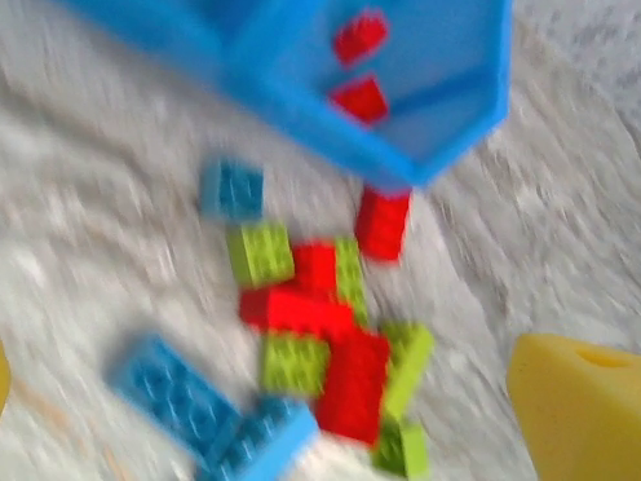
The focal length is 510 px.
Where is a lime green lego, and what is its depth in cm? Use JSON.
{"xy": [259, 247], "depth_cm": 29.7}
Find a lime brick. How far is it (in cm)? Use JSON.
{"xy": [411, 339], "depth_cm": 33.4}
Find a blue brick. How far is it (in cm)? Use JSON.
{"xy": [155, 380], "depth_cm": 24.6}
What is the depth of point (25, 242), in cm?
24.6
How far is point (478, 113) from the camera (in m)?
0.312
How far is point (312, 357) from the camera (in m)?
0.311
